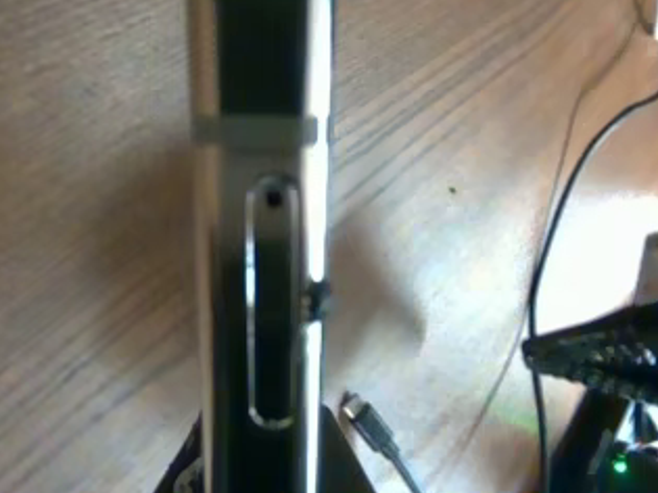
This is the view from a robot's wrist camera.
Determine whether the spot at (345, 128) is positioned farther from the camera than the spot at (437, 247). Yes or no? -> No
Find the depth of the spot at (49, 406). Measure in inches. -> 6.4 inches
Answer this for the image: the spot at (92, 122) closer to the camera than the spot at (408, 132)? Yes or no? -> Yes
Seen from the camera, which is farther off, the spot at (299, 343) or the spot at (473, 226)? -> The spot at (473, 226)
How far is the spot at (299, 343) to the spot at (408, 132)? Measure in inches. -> 8.6 inches
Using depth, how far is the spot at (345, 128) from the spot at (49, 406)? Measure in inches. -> 5.2 inches
